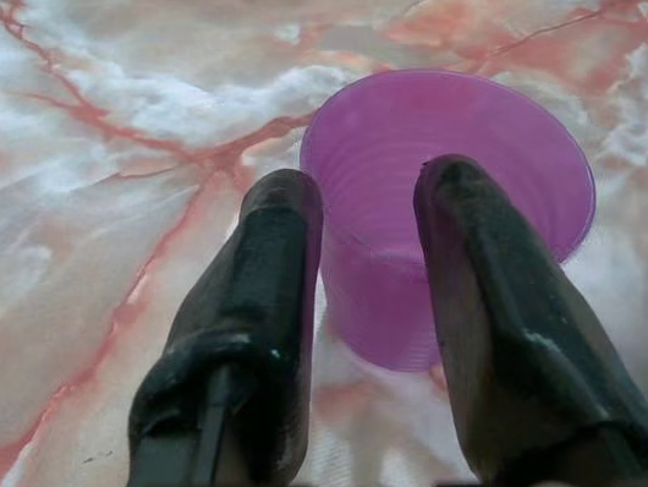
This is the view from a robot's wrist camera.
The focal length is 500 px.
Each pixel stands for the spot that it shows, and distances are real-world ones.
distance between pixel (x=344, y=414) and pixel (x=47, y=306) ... 11.6 cm
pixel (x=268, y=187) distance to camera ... 9.1 cm
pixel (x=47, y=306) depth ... 18.9 cm
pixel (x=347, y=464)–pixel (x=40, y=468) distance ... 9.3 cm
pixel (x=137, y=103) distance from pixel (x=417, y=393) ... 19.8 cm
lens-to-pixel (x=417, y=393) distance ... 17.4 cm
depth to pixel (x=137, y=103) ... 25.7 cm
